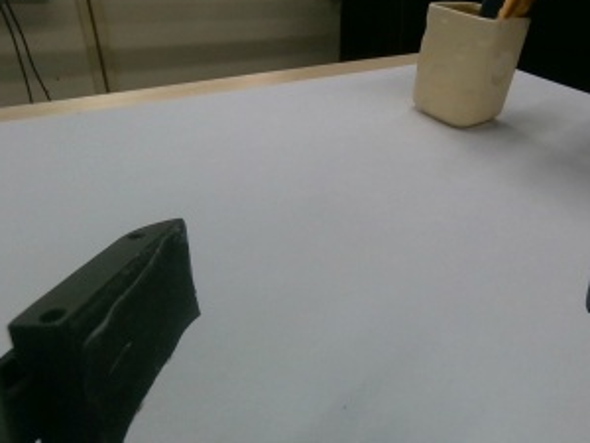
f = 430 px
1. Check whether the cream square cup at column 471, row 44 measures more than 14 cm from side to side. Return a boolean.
false
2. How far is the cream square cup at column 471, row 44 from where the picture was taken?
396 mm
